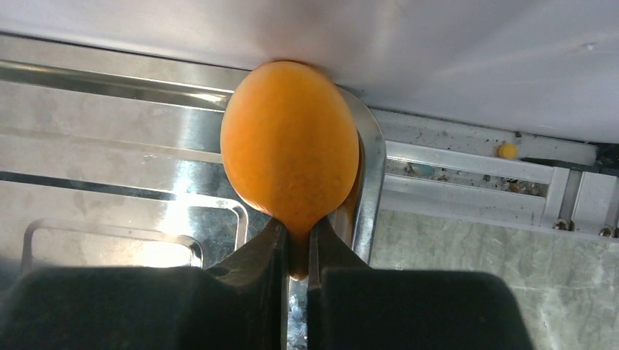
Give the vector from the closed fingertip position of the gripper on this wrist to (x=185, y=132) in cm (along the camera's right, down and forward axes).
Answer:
(-5.8, -3.9, 0.6)

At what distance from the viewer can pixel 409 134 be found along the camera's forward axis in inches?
7.78

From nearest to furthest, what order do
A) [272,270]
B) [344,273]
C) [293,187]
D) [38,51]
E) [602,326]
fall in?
[344,273] → [272,270] → [293,187] → [38,51] → [602,326]

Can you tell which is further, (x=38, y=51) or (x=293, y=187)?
(x=38, y=51)

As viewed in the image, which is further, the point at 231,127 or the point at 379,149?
the point at 379,149

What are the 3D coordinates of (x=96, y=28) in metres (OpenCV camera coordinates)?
(-0.086, -0.057, 0.123)

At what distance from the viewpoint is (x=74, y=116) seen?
0.15 meters

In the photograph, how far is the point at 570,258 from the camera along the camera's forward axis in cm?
17.3

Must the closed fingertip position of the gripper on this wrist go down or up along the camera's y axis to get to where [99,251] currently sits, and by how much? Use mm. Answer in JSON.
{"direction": "down", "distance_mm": 21}

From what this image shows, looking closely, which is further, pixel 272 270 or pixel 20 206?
pixel 20 206

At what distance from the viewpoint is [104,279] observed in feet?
0.11

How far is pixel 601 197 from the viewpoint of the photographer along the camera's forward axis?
18.6 centimetres

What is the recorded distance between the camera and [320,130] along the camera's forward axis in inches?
4.18

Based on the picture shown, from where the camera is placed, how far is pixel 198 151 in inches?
6.18

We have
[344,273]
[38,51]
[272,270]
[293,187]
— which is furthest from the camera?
[38,51]

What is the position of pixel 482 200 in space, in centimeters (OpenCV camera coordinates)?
(9.9, 1.6, 18.7)

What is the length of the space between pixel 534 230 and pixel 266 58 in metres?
0.17

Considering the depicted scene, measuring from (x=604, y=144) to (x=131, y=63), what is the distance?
285mm

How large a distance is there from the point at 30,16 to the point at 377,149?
0.502 ft

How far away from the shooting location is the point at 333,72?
0.442 ft

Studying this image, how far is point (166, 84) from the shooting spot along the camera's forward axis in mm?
149

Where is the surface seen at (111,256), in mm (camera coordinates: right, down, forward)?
(-105, 43, 161)

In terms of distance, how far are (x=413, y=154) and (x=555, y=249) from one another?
0.304 feet

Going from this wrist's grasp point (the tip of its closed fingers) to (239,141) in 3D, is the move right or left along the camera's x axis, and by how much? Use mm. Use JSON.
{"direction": "left", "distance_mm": 20}

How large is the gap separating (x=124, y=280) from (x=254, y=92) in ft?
0.28

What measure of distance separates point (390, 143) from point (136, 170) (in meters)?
0.13

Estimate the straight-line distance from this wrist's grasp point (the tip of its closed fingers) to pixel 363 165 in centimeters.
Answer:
3.6
